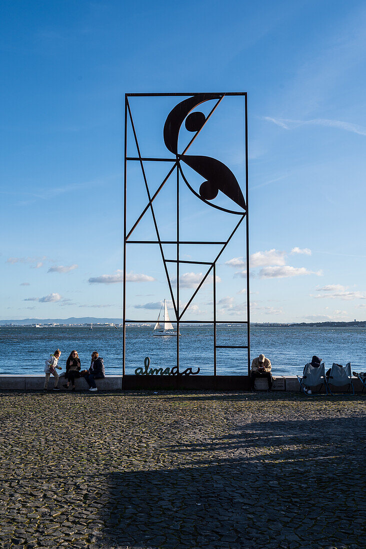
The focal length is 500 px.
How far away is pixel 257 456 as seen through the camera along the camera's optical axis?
675 cm

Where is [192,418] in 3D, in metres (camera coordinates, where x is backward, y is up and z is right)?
(-9.49, -2.72, 0.17)

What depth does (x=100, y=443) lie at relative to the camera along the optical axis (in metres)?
7.34

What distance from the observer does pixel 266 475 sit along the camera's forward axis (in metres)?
5.82

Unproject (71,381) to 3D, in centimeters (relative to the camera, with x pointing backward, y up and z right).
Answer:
(-1391, -295, -308)

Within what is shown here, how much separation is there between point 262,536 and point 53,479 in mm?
2523

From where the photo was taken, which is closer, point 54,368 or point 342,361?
point 54,368

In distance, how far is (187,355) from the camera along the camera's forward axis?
47.0 meters

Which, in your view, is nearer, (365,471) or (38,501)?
(38,501)

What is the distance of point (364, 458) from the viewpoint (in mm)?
6590

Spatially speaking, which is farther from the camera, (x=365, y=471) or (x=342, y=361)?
(x=342, y=361)

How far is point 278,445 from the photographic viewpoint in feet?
24.2

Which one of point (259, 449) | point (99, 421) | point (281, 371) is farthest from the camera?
point (281, 371)

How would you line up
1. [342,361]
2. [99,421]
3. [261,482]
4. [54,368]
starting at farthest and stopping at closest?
[342,361] → [54,368] → [99,421] → [261,482]

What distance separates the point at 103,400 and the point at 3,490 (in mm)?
6842

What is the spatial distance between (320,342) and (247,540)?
78.0 m

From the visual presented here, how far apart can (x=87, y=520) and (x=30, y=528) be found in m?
0.47

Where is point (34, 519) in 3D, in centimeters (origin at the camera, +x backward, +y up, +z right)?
(-441, -215, -130)

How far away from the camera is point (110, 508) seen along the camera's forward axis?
4.69 metres

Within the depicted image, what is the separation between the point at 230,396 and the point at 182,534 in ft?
29.2

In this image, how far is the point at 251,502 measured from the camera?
490 centimetres

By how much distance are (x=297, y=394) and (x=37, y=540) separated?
10394 mm

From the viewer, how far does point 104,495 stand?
5.04 meters
